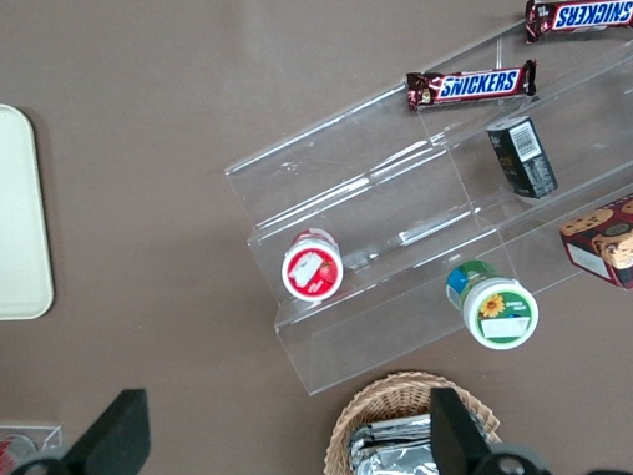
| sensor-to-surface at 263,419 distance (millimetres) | 634 |
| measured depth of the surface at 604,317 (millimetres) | 594 |
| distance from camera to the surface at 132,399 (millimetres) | 133 |
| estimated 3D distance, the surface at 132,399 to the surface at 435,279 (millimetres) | 446 |
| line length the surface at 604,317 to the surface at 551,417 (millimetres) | 143 |
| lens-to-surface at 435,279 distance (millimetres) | 541 |
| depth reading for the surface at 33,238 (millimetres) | 595 |
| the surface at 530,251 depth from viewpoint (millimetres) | 477 |
